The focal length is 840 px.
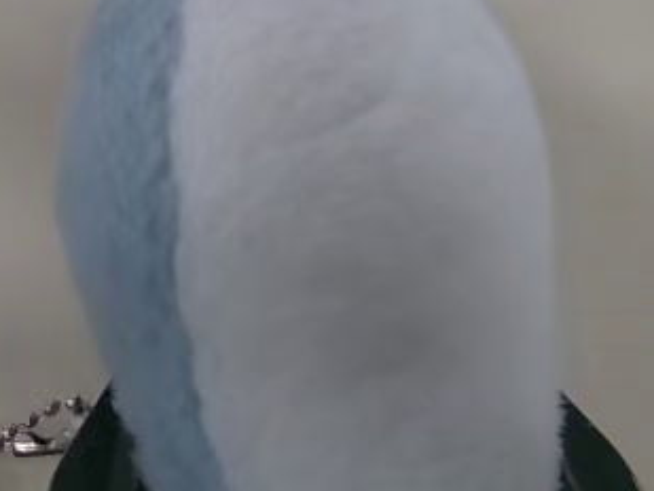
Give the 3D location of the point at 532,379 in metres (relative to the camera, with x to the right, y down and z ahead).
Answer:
(0.015, 0.010, 0.065)

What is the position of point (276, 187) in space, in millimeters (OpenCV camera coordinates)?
(-4, -4, 59)

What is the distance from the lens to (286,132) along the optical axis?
60mm

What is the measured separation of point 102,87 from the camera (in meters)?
0.07

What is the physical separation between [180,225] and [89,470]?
23mm

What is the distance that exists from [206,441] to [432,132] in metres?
0.03

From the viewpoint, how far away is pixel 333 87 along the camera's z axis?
61 mm

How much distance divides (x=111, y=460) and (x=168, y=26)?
3.5cm

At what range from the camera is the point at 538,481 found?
65mm

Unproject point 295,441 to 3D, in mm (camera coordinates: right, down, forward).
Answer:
(-2, 14, 59)

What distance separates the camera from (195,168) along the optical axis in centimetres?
5.9

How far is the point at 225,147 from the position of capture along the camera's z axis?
0.195ft

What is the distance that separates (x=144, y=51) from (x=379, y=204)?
0.02 metres

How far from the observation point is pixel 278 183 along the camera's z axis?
59 mm

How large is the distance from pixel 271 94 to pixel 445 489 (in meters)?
0.03

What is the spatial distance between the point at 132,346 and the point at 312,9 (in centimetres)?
2.8

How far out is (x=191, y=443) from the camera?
0.198 feet

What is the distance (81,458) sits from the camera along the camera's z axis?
6.8 cm
